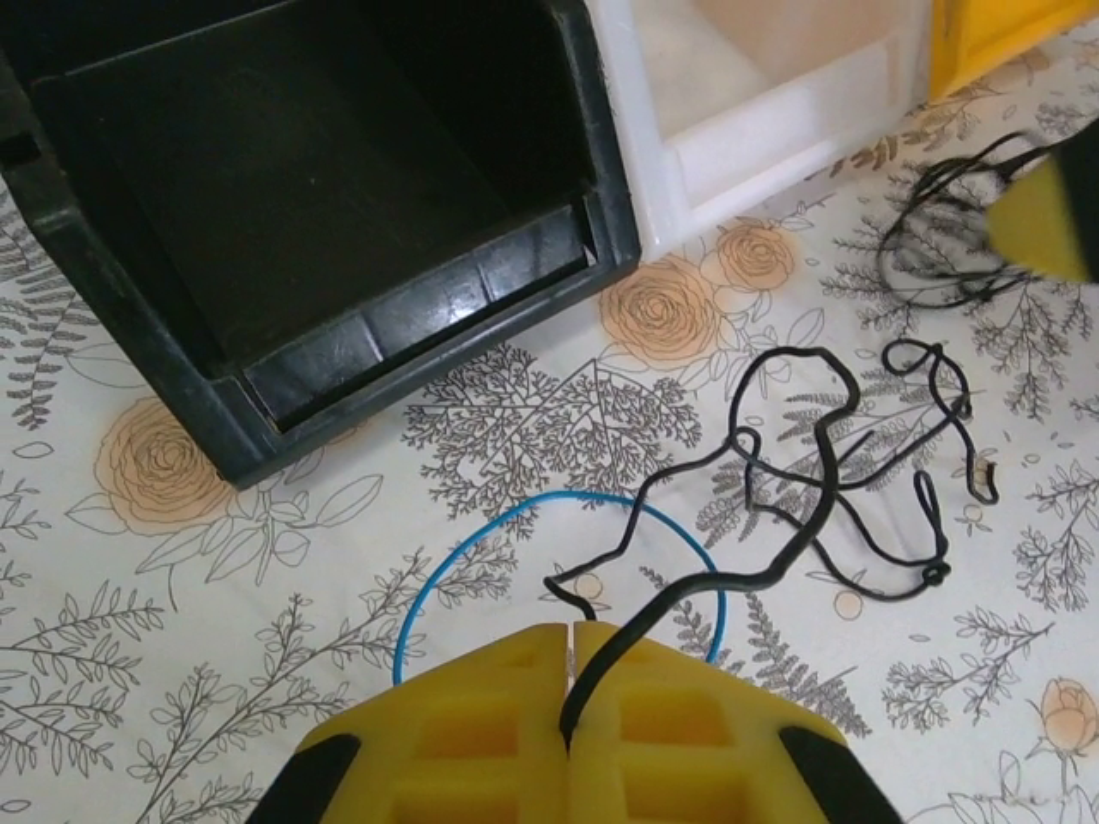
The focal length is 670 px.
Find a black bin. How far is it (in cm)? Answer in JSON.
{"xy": [303, 201], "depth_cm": 21.0}
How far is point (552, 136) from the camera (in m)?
0.172
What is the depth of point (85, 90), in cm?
21.6
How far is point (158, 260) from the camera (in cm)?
18.4
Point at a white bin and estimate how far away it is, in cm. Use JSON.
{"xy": [792, 98], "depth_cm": 19.5}
